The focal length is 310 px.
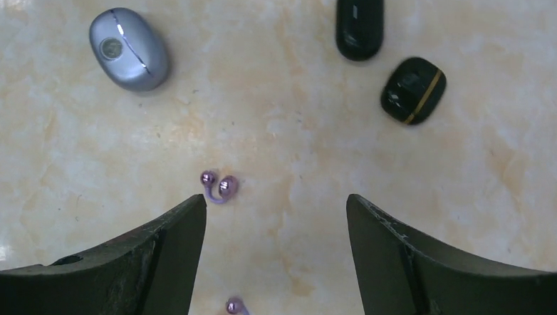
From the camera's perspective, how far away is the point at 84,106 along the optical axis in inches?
9.85

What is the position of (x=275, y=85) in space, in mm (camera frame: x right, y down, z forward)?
(-3, -60, 258)

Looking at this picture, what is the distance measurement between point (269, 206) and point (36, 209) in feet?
0.605

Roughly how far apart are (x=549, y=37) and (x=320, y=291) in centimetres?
30.4

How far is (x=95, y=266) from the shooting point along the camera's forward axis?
6.9cm

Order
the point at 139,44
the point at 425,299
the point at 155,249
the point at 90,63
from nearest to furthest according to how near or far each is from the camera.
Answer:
1. the point at 425,299
2. the point at 155,249
3. the point at 139,44
4. the point at 90,63

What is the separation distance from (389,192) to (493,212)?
3.76 inches

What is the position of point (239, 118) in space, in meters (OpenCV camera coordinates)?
(-0.032, -0.032, 0.256)

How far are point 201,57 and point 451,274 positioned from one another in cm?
24.4

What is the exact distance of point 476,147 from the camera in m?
0.264

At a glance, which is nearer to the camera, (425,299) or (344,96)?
(425,299)

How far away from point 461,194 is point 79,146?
1.053 feet

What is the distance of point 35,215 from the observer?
0.800 feet

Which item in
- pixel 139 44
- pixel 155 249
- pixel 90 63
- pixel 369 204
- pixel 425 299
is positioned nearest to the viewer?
pixel 425 299

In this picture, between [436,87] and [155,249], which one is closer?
[155,249]

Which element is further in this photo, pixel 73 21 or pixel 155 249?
pixel 73 21

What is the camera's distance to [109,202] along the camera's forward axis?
9.74 inches

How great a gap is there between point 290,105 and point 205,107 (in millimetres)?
70

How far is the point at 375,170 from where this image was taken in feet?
0.849

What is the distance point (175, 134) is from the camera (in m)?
0.253

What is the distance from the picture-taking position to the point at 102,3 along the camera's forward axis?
0.837 ft

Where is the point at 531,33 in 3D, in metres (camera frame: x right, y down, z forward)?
(0.229, -0.112, 0.272)

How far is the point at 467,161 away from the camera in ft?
0.863
